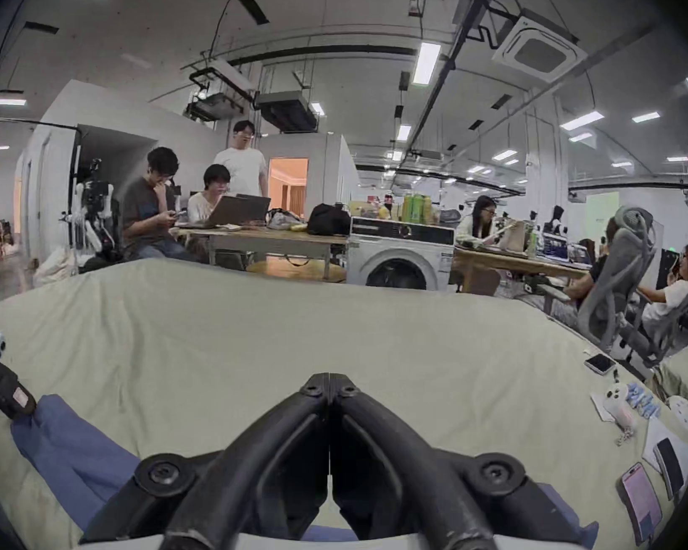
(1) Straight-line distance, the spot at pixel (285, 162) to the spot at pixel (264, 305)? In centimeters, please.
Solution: 628.5cm
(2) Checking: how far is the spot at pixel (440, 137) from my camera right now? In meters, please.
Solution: 7.162m
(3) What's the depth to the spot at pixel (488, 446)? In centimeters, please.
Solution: 23.3cm
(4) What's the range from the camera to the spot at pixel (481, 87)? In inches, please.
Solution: 182.3in
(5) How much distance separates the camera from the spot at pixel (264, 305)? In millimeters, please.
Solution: 662mm
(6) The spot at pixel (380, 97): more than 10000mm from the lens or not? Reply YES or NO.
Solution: NO
